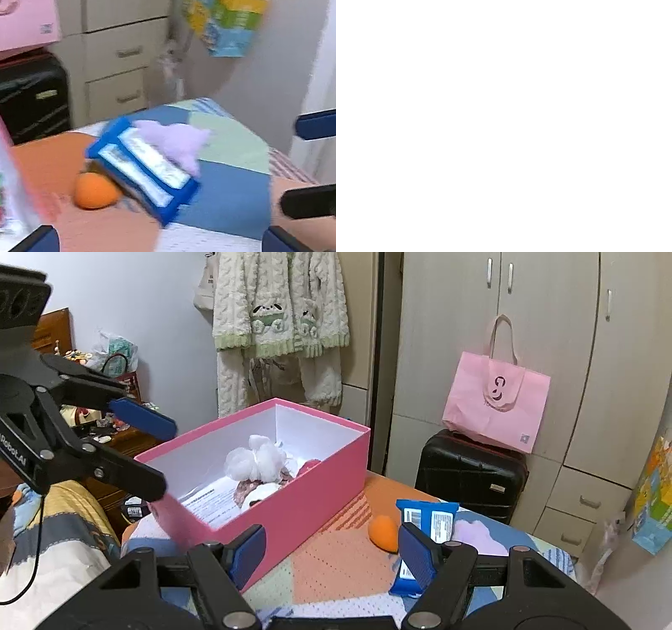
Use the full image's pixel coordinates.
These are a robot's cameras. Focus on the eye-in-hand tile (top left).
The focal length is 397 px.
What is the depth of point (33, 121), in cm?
103.2
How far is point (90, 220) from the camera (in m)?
0.432
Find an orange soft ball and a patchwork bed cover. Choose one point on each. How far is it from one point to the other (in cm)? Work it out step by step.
Orange soft ball: at (95, 190), depth ≈ 43.2 cm
Patchwork bed cover: at (205, 226), depth ≈ 43.5 cm
Offset in the image plane ≈ 12.9 cm
Depth offset = 43.5 - 43.2 = 0.3 cm
Straight-line distance = √(offset in the image plane² + depth offset²) = √(12.9² + 0.3²) = 12.9 cm
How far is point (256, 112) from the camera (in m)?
1.176
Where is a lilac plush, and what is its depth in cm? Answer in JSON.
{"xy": [178, 142], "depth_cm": 50.2}
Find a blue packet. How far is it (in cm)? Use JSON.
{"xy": [147, 173], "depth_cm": 45.1}
